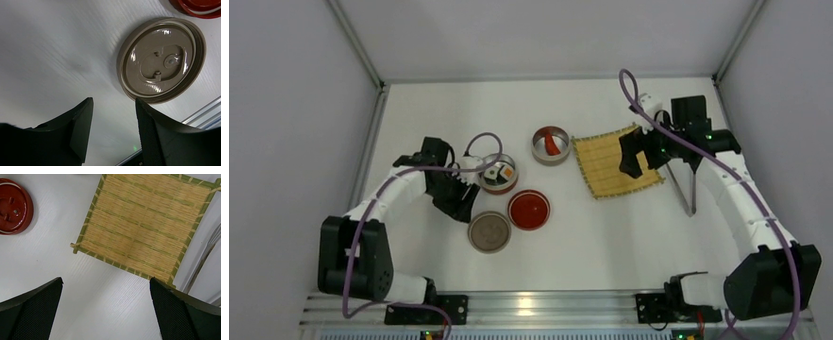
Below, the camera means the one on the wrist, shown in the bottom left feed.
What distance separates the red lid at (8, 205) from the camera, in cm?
~32.5 cm
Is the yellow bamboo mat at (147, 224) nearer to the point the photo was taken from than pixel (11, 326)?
no
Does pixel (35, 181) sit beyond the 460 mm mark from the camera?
no
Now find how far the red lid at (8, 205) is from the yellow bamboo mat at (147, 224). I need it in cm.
~30.5 cm
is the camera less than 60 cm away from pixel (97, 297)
yes
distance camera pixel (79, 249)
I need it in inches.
~11.7 in
